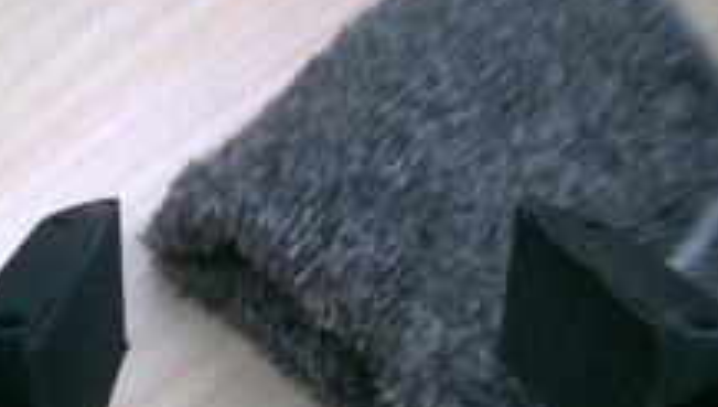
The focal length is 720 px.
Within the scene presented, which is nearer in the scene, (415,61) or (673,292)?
(673,292)

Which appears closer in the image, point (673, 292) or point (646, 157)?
point (673, 292)

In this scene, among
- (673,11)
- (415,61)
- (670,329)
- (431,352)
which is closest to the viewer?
(670,329)

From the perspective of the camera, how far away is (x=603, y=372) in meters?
0.085

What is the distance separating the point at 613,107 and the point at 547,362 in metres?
0.118

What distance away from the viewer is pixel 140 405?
0.150 metres

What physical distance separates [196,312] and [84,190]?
0.144 ft

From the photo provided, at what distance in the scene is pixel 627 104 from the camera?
19.9 cm

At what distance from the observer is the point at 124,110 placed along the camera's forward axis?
18.9 cm

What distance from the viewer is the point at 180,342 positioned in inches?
6.28

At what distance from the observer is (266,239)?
0.481 feet

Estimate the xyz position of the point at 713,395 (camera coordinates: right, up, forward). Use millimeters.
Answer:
(35, -19, 77)

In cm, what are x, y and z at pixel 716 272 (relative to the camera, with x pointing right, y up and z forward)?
(8.6, -1.7, 18.9)

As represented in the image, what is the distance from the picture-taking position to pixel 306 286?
147mm

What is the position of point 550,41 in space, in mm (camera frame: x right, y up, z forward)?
(49, 42, 197)

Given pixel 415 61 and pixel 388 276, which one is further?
pixel 415 61

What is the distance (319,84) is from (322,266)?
0.048 m

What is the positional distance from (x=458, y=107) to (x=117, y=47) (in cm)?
9.8

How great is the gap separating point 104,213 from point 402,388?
7.6 centimetres

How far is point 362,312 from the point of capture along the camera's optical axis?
14.6cm

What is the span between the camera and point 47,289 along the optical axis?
7.5cm

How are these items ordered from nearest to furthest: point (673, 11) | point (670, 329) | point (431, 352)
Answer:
point (670, 329), point (431, 352), point (673, 11)

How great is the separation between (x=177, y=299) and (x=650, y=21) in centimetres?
14.6
